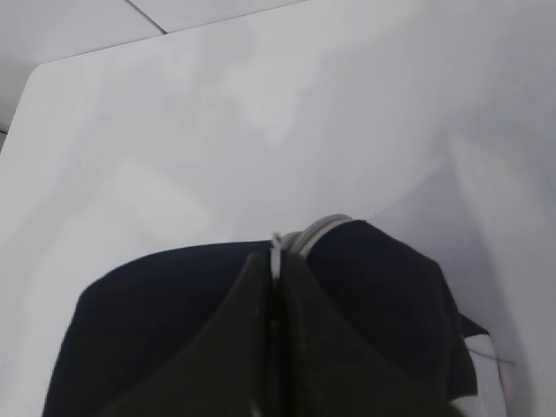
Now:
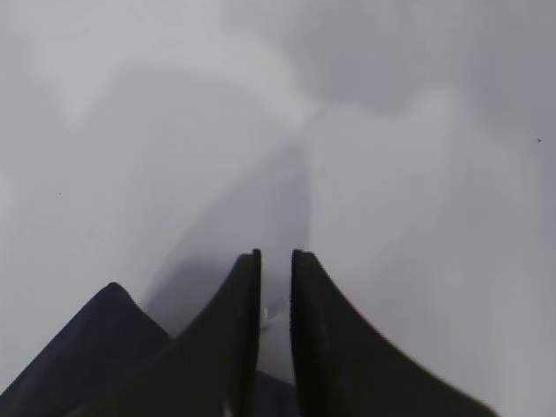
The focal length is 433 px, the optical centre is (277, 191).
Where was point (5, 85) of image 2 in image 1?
[197, 154]
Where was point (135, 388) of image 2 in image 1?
on the gripper
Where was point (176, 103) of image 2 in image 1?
[349, 179]
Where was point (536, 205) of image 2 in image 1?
out of view
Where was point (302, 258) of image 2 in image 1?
on the gripper
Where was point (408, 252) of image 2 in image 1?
out of view
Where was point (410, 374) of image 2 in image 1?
on the gripper
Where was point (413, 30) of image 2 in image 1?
out of view
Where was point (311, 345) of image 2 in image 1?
on the gripper
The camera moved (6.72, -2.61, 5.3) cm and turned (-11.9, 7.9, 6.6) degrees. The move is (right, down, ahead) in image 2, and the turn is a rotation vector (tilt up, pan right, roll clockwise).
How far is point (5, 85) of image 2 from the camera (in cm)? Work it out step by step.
In image 1: (197, 154)
Lens distortion: small
Corrected for the turn = (197, 154) rotated by (11.9, -7.9, -6.6) degrees = (119, 71)
Disparity in x = 119 - 5 = 114 px
Pixels from centre = 119 - 277 = -158 px
Depth = (focal length * move right - pixels from centre * move ahead) / disparity = (433 * 6.72 - (-158) * 5.3) / 114 = (2909.76 - (-837.4)) / 114 = 3747.16 / 114 = 32.9 cm
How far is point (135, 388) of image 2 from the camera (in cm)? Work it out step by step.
In image 1: it moves with the camera, so can't triangulate
Estimated depth: about 6.3 cm
